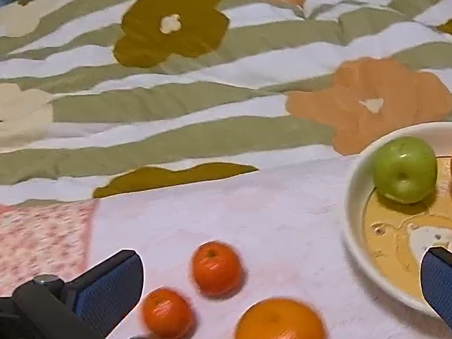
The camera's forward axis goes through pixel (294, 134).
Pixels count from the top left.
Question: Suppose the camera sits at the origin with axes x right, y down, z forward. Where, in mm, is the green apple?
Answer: [96, 16, 357]

